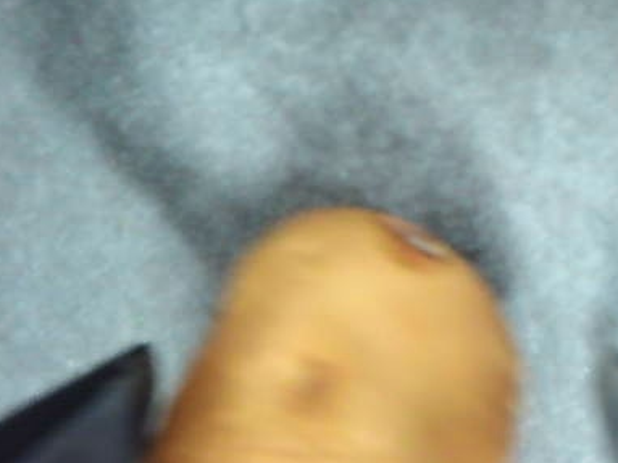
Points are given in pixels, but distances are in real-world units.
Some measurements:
Going straight from the spot at (58, 10) to the spot at (492, 318) covers 9.9 centimetres.
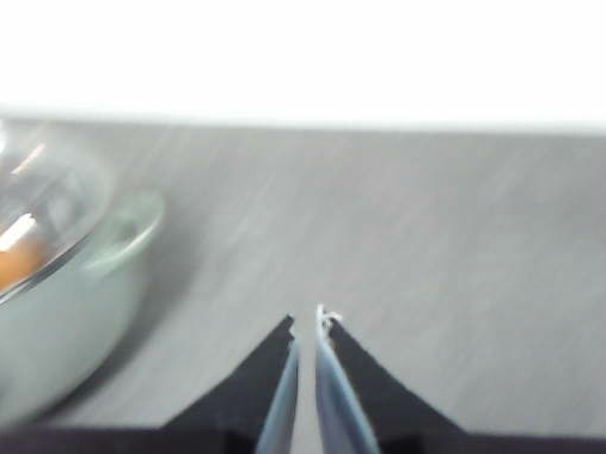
Going straight from the spot at (10, 270) to the spot at (561, 373) covers 47.4 centimetres.
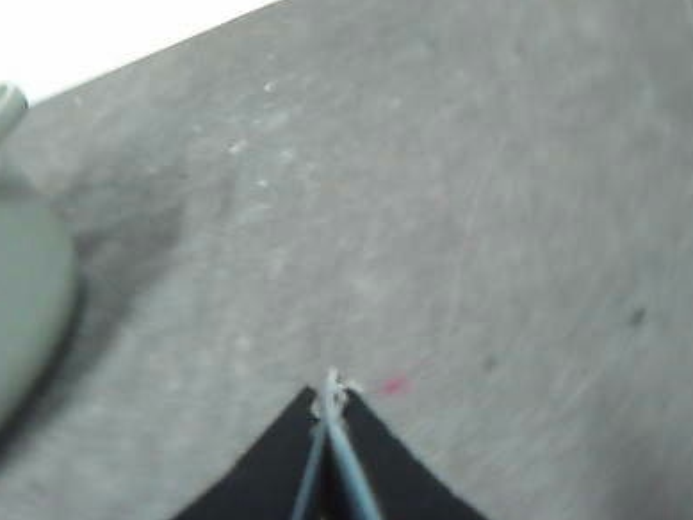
Going straight from the spot at (89, 148) to the spot at (617, 168) covers 43.5 centimetres.
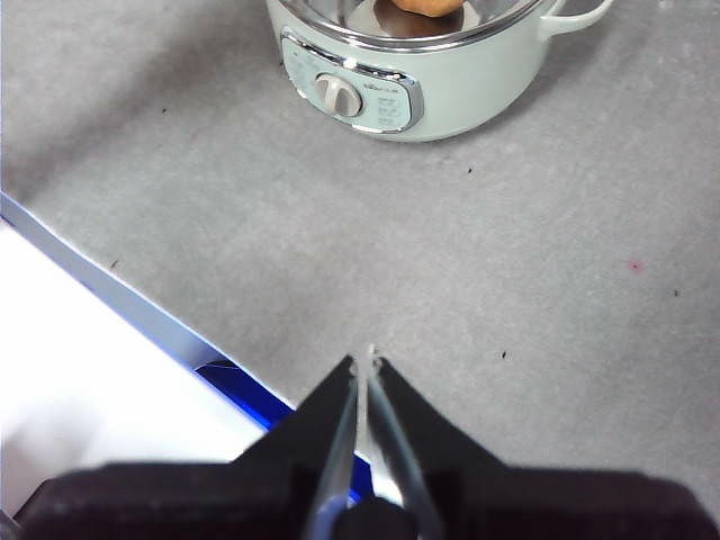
Going straight from the pot at (451, 102) to the spot at (416, 383) covers 22.6 centimetres.
